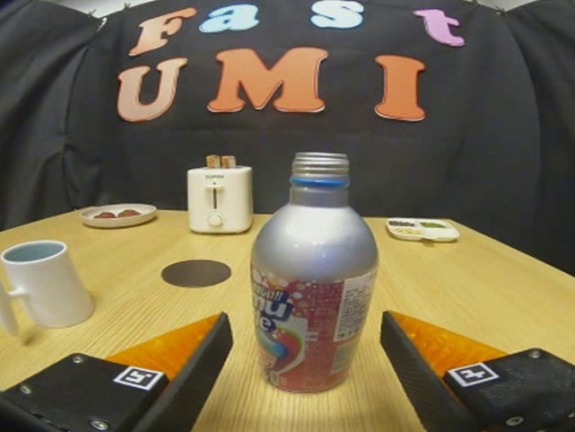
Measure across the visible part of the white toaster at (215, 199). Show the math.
Real size ≈ 15.0 cm
Edges: (187, 199), (252, 199)
Apparent size = 252 - 187 = 65 px
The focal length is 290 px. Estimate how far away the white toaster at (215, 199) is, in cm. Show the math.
Depth = focal length * real size / apparent size = 290 * 15.0 / 65 = 66.9 cm
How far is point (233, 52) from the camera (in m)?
0.829
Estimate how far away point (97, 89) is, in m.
0.889
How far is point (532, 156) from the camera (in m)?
0.748
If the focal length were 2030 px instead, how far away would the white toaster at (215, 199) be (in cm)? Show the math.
Depth = focal length * real size / apparent size = 2030 * 15.0 / 65 = 468.5 cm
